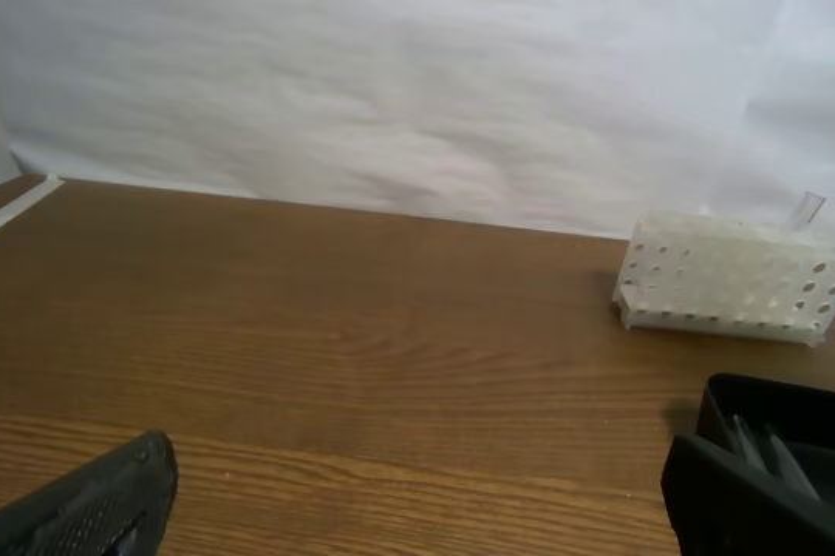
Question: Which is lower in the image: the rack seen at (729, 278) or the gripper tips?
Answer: The gripper tips.

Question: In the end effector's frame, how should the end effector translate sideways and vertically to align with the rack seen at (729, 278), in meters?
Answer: Right 0.253m, then down 0.121m.

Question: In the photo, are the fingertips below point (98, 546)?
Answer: No.

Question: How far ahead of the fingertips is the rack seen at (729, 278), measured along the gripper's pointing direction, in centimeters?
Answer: 33.8cm.

